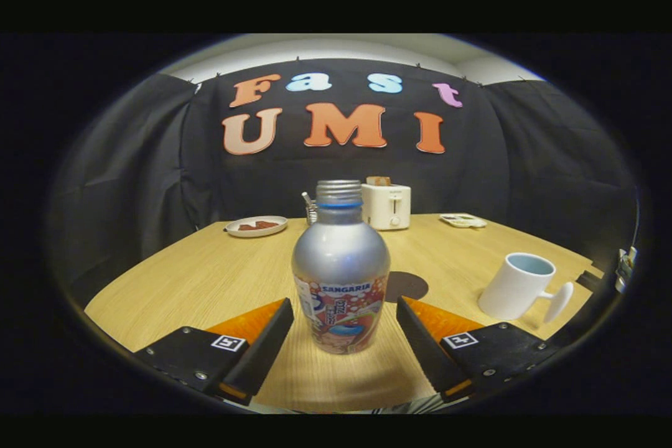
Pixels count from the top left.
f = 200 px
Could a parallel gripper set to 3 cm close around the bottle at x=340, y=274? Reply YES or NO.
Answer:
NO
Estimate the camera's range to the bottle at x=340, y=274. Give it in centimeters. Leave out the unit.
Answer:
11.3
